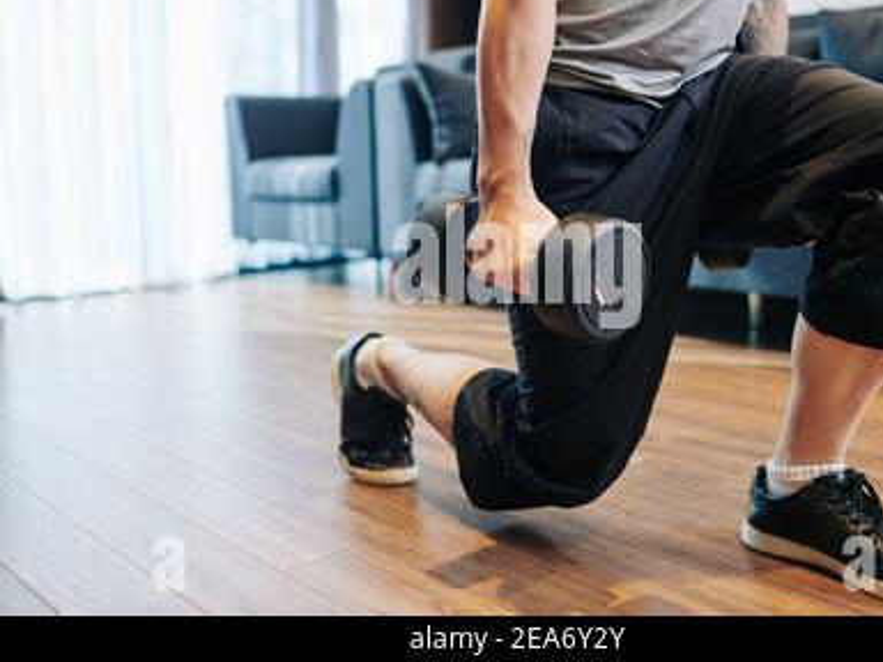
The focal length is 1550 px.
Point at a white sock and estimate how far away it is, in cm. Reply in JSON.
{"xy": [796, 476], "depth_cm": 203.7}
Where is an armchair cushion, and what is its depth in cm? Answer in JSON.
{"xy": [449, 111], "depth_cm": 441.9}
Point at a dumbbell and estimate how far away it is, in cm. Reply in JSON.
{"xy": [564, 267], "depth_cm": 175.0}
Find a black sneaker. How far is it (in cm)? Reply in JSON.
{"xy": [854, 543], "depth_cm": 195.0}
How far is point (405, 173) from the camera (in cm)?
454.2
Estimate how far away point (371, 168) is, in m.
4.710
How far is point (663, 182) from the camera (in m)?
1.976
